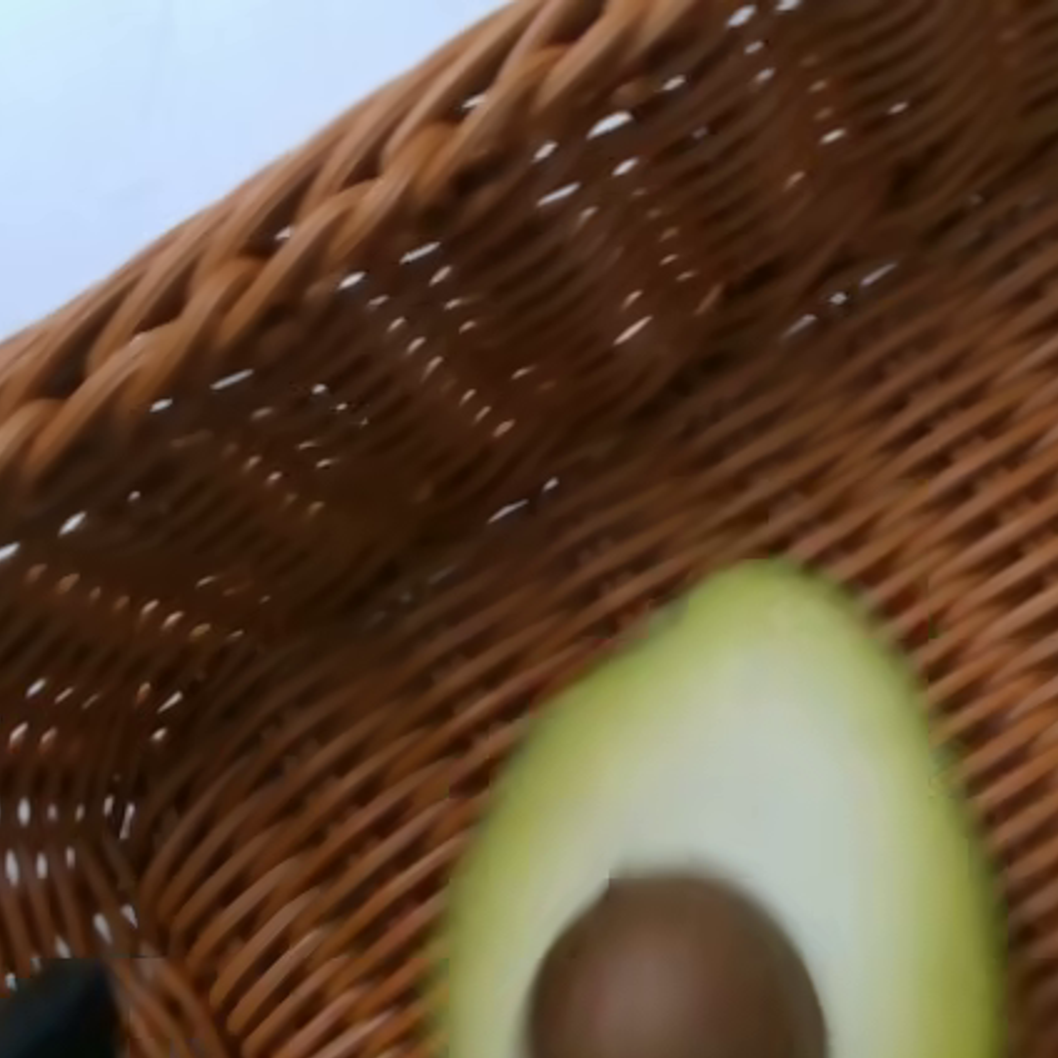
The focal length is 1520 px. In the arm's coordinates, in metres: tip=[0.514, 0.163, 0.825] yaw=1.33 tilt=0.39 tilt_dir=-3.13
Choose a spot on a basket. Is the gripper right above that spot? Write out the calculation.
Basket: pixel (989, 310)
Spot straight below the gripper: (666, 853)
Offset right in the image ~ 0.044 m
Offset up in the image ~ 0.068 m
Image right, in the arm's axes = (cos(yaw), sin(yaw)) = (cos(1.33), sin(1.33)) = (0.238, 0.971)
Image up, in the arm's axes = (-sin(yaw), cos(yaw)) = (-0.971, 0.238)
Move = offset right * image right + offset up * image up = 0.044 * (0.238, 0.971) + 0.068 * (-0.971, 0.238) = (-0.056, 0.059) m
New position = tip + move = (0.514, 0.163) + (-0.056, 0.059) = (0.458, 0.222) m
Distance to move = sqrt((-0.056)**2 + 0.059**2) = 0.081 m
Lined up (within 0.02 m)? 0.081 >= 0.02, so no
